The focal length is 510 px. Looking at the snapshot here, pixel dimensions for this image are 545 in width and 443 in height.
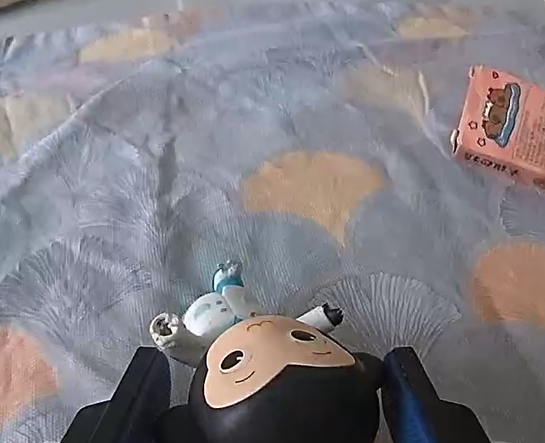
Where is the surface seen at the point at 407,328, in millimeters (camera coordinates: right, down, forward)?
(42, 34, 155)

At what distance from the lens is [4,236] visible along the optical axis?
0.171 meters

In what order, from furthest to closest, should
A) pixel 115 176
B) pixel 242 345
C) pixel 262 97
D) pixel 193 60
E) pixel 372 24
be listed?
1. pixel 372 24
2. pixel 193 60
3. pixel 262 97
4. pixel 115 176
5. pixel 242 345

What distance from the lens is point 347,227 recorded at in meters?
0.184

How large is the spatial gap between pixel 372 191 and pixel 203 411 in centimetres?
12.4

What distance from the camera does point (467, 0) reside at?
361mm

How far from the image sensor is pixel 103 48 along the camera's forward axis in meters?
0.267

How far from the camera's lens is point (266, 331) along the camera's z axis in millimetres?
105

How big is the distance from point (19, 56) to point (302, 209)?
19.7 centimetres

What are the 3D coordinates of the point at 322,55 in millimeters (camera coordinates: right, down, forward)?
(27, -91, 269)

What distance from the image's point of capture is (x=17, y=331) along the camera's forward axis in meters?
0.145

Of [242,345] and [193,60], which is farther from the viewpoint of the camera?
[193,60]

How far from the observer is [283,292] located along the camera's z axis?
6.41 inches

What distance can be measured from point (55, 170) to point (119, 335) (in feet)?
0.281

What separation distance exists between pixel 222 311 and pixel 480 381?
8.2 centimetres

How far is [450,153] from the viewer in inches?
8.58

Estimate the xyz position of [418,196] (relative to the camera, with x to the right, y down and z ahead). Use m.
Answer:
(0.058, -0.010, 0.197)

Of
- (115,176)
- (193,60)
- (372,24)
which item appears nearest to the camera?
(115,176)

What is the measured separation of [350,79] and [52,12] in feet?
0.692

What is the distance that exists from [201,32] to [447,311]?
0.211 metres

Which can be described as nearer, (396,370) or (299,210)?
(396,370)

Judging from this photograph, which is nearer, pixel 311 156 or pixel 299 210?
pixel 299 210

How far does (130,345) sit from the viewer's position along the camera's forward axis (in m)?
0.145
